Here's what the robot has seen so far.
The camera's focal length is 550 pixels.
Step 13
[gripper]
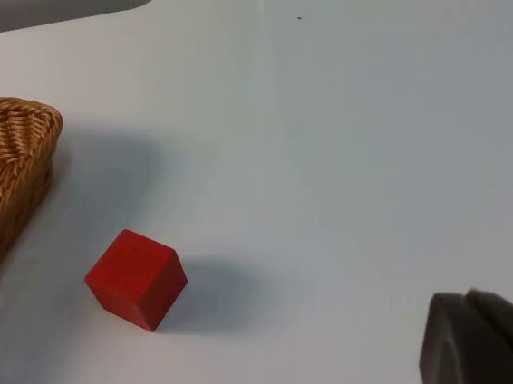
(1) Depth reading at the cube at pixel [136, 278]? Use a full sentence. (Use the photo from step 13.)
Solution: The cube at pixel [136, 278] has a depth from the camera of 39.3 centimetres.
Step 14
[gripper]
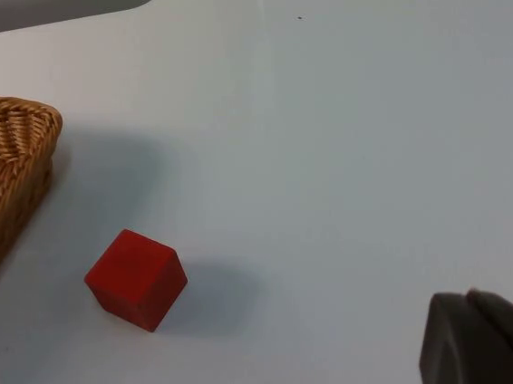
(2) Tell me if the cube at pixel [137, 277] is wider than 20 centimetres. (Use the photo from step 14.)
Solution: No
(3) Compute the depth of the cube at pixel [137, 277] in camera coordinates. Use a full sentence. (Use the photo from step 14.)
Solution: The range from the camera to the cube at pixel [137, 277] is 39.4 centimetres.
